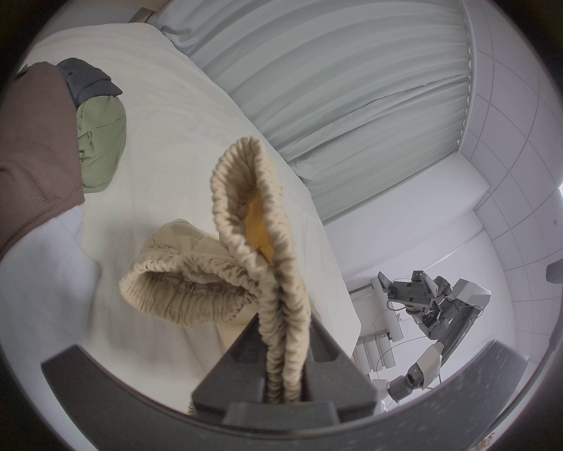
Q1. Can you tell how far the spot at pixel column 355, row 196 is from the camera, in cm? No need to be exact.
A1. About 187cm

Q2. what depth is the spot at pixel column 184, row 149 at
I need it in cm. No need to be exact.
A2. About 26cm

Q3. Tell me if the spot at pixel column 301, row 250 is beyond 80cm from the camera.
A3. No

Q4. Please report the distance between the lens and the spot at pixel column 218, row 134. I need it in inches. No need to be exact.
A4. About 16in

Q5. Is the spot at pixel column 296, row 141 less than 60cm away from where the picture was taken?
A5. No

